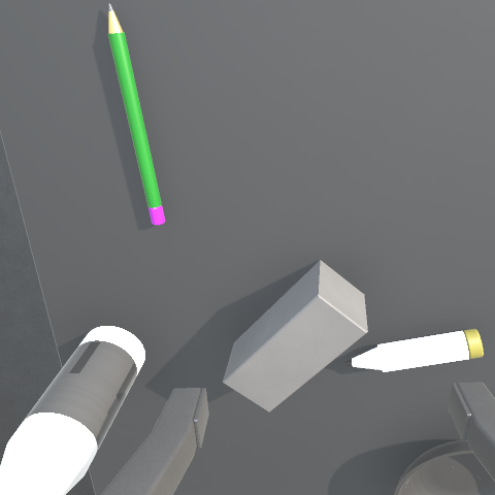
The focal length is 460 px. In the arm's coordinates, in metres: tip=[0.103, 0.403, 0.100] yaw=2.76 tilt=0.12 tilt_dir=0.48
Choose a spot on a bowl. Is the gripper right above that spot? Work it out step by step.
Bowl: pixel (448, 473)
Spot straight below the gripper: (331, 225)
Offset right in the image: about 0.093 m
Offset up in the image: about -0.206 m
Image right, in the arm's axes = (cos(yaw), sin(yaw)) = (cos(2.76), sin(2.76)) = (-0.928, 0.372)
Image up, in the arm's axes = (-sin(yaw), cos(yaw)) = (-0.372, -0.928)
Move = offset right * image right + offset up * image up = 0.093 * (-0.928, 0.372) + (-0.206) * (-0.372, -0.928) = (-0.010, 0.226) m
New position = tip + move = (0.103, 0.403) + (-0.010, 0.226) = (0.093, 0.629) m
Distance to move = sqrt((-0.010)^2 + 0.226^2) = 0.226 m
Lined up (within 0.02 m)? 0.226 >= 0.02, so no
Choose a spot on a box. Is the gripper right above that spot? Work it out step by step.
Box: pixel (297, 337)
Spot straight below the gripper: (331, 225)
Offset right in the image: about -0.017 m
Offset up in the image: about -0.051 m
Image right, in the arm's axes = (cos(yaw), sin(yaw)) = (cos(2.76), sin(2.76)) = (-0.928, 0.372)
Image up, in the arm's axes = (-sin(yaw), cos(yaw)) = (-0.372, -0.928)
Move = offset right * image right + offset up * image up = -0.017 * (-0.928, 0.372) + (-0.051) * (-0.372, -0.928) = (0.035, 0.041) m
New position = tip + move = (0.103, 0.403) + (0.035, 0.041) = (0.138, 0.444) m
Distance to move = sqrt(0.035^2 + 0.041^2) = 0.054 m
Lined up (within 0.02 m)? 0.054 >= 0.02, so no
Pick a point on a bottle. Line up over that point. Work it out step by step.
Bottle: pixel (71, 417)
Spot straight below the gripper: (331, 225)
Offset right in the image: about -0.135 m
Offset up in the image: about -0.081 m
Image right, in the arm's axes = (cos(yaw), sin(yaw)) = (cos(2.76), sin(2.76)) = (-0.928, 0.372)
Image up, in the arm's axes = (-sin(yaw), cos(yaw)) = (-0.372, -0.928)
Move = offset right * image right + offset up * image up = -0.135 * (-0.928, 0.372) + (-0.081) * (-0.372, -0.928) = (0.155, 0.025) m
New position = tip + move = (0.103, 0.403) + (0.155, 0.025) = (0.258, 0.428) m
Distance to move = sqrt(0.155^2 + 0.025^2) = 0.157 m
Lined up before the move (within 0.02 m)? 0.157 >= 0.02, so no
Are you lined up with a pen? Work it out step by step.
Pen: pixel (134, 117)
Spot straight below the gripper: (331, 225)
Offset right in the image: about -0.101 m
Offset up in the image: about 0.061 m
Image right, in the arm's axes = (cos(yaw), sin(yaw)) = (cos(2.76), sin(2.76)) = (-0.928, 0.372)
Image up, in the arm's axes = (-sin(yaw), cos(yaw)) = (-0.372, -0.928)
Move = offset right * image right + offset up * image up = -0.101 * (-0.928, 0.372) + 0.061 * (-0.372, -0.928) = (0.071, -0.094) m
New position = tip + move = (0.103, 0.403) + (0.071, -0.094) = (0.174, 0.309) m
Distance to move = sqrt(0.071^2 + (-0.094)^2) = 0.118 m
Lined up (within 0.02 m)? 0.118 >= 0.02, so no
